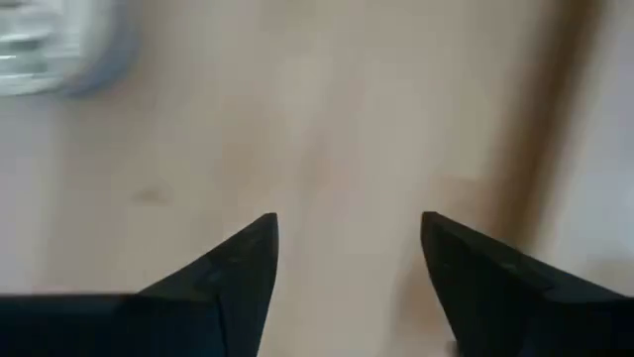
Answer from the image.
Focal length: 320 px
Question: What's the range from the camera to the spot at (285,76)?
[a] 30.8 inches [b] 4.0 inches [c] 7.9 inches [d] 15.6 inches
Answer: c

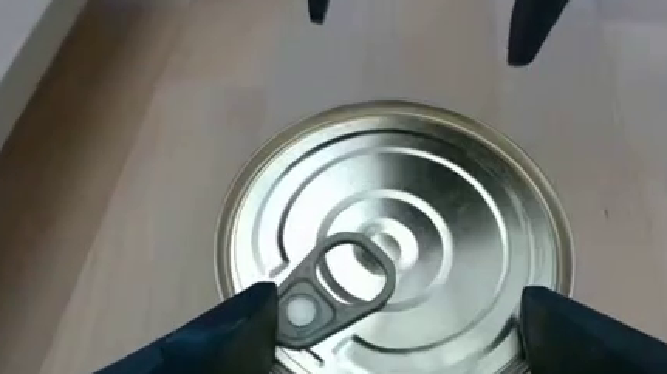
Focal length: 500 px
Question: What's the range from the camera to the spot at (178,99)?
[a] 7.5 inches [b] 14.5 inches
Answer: a

